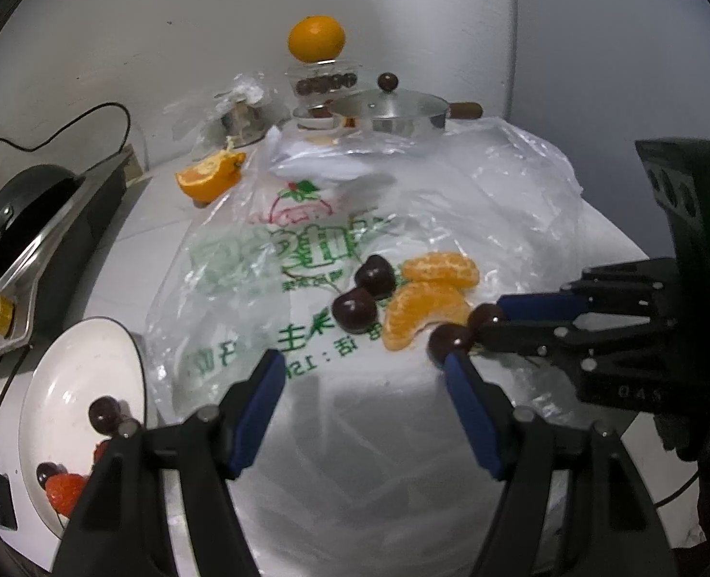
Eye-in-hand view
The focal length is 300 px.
The whole orange at (316, 38) appears at a camera distance of 33 centimetres.
The distance of the whole orange at (316, 38) from the lidded steel pot at (394, 110) is about 19 centimetres.
The distance from the camera to the lidded steel pot at (394, 110) is 33 centimetres.
Between point (218, 171) and point (480, 176), the one that comes first in depth is point (480, 176).
Between point (525, 256) and point (237, 127), the one that comes first in depth is point (525, 256).
From the camera's viewpoint, the closer of point (440, 382) and point (418, 488) is point (418, 488).
